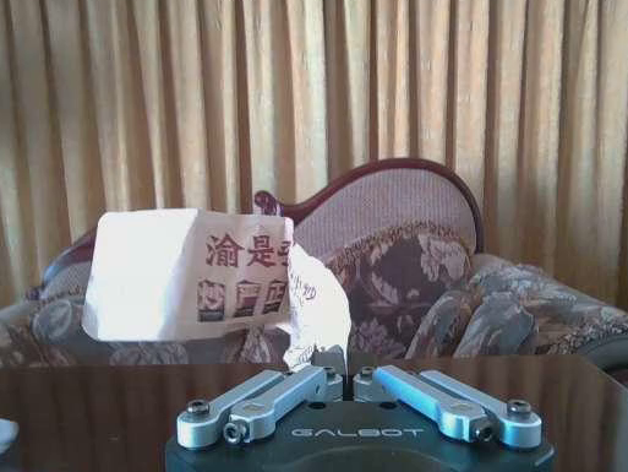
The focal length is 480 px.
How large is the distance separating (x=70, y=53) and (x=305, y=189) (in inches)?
48.95

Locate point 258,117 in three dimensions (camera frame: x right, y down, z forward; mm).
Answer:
(-255, -553, 2247)

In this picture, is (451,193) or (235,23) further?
(235,23)

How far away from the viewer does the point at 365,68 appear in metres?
2.251

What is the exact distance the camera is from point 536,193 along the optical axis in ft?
7.667

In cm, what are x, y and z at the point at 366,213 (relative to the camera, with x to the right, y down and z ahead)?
(18.9, -7.8, 171.3)

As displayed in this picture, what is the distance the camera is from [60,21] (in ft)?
7.187

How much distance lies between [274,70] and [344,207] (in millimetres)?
862

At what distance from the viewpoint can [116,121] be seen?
2.251m

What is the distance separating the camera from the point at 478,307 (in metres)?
1.296

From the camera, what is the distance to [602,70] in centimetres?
226.6

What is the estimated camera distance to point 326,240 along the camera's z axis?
171.5 centimetres

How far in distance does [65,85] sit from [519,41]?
6.968ft

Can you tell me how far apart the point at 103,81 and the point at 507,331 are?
206.7 centimetres

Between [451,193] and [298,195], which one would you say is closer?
[451,193]

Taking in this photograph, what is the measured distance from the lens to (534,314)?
3.655 ft

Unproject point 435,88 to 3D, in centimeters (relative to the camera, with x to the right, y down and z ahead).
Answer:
(57.6, -69.7, 228.0)

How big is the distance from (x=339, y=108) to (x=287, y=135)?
0.916ft

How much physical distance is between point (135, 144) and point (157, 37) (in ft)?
1.619

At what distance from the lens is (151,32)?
2198 millimetres
